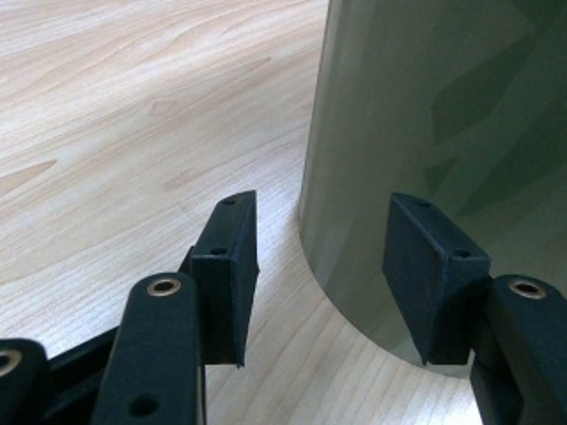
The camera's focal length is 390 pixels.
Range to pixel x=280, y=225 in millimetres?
211
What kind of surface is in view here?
It's a pale surface with a wood-grain look.
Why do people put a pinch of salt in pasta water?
It seasons the pasta as it cooks.
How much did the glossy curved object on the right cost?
I can't tell its price from the photo.
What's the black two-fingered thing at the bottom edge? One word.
Gripper
